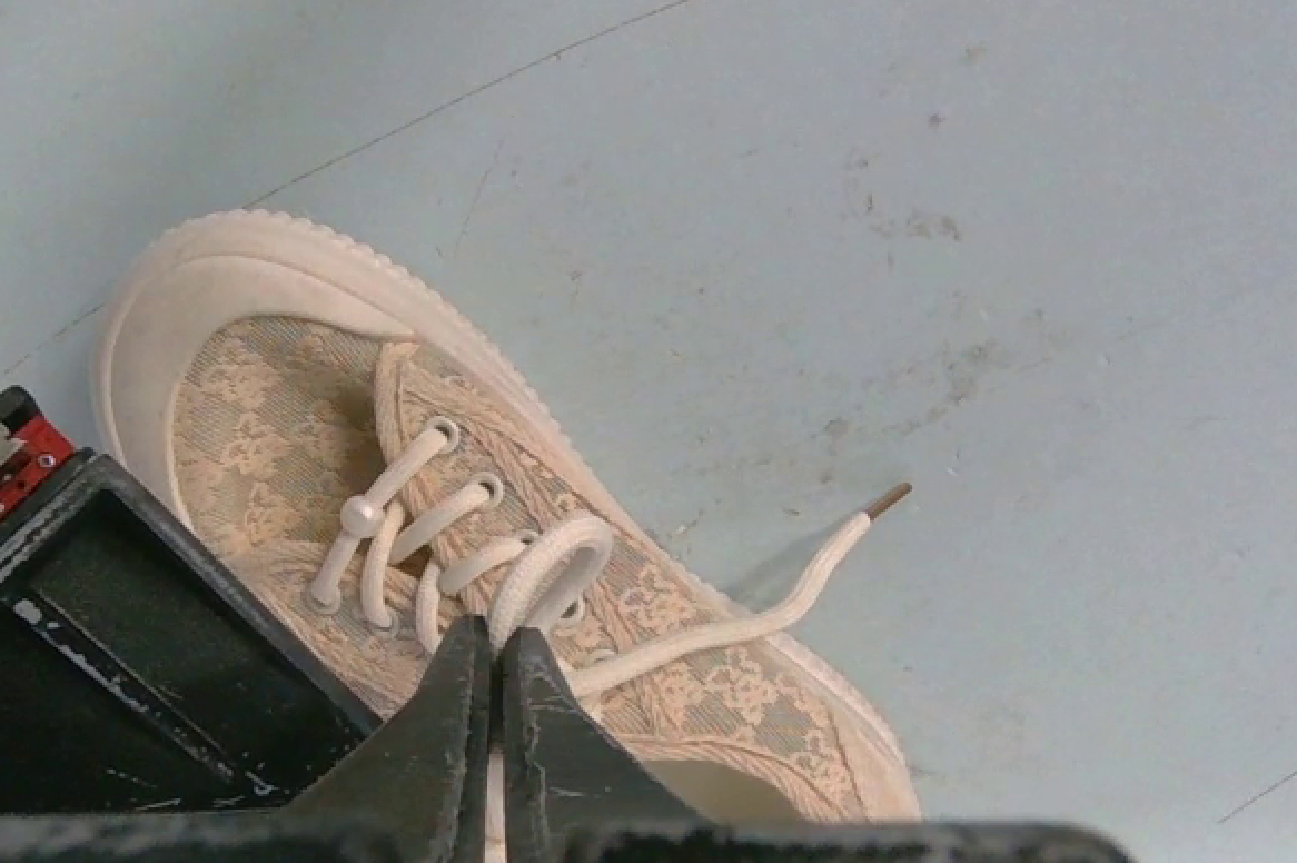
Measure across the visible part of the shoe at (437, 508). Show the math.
Physical span ~ 21.7 cm
Edge pixels: (97, 356), (866, 701)
Span in pixels = sqrt((866 - 97)**2 + (701 - 356)**2) = 843 px
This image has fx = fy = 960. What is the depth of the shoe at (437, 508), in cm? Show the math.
Distance = focal length * physical span / span in pixels = 960 * 21.7 / 843 = 24.7 cm
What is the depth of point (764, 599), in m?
0.27
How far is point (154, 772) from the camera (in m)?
0.15
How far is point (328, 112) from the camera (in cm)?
25.5
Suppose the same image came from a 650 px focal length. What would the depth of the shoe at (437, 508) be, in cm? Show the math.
Distance = focal length * physical span / span in pixels = 650 * 21.7 / 843 = 16.7 cm
